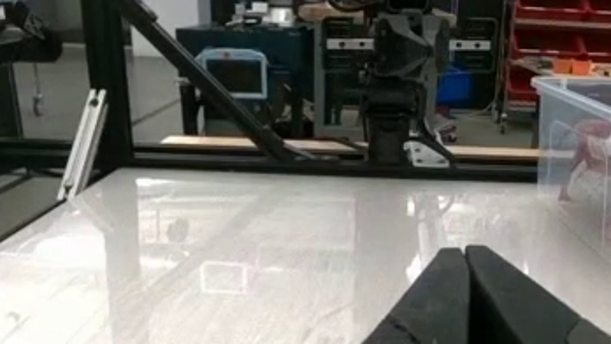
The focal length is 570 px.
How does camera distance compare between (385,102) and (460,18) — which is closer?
(385,102)

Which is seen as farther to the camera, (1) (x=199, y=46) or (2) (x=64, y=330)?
(1) (x=199, y=46)

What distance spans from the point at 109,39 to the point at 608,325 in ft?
2.11

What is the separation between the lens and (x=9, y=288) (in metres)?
0.50

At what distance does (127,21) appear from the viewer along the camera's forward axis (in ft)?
2.52

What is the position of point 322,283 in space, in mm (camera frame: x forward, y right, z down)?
(494, 16, 96)

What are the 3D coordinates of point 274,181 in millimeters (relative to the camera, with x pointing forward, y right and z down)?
(745, -36, 12)

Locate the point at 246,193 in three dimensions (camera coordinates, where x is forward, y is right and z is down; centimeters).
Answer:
(70.3, -6.7, 2.6)

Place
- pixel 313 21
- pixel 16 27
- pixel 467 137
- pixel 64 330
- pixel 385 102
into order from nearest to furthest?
pixel 64 330 → pixel 385 102 → pixel 16 27 → pixel 313 21 → pixel 467 137

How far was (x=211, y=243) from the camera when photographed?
57.5 centimetres

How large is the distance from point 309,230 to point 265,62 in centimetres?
220.1

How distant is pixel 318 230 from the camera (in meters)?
0.60

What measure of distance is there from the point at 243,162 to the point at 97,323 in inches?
14.23

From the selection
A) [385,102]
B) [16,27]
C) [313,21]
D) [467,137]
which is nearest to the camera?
[385,102]

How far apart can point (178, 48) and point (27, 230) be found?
0.28 metres

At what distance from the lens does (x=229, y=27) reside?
9.097 feet

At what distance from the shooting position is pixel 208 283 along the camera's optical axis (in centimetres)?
50.0

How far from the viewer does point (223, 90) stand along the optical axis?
0.76m

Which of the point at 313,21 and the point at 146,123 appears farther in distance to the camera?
the point at 146,123

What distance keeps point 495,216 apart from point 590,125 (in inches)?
6.66

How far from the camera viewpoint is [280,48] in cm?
273.1

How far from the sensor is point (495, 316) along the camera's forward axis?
7.5 centimetres

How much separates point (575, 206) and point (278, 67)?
2302 mm
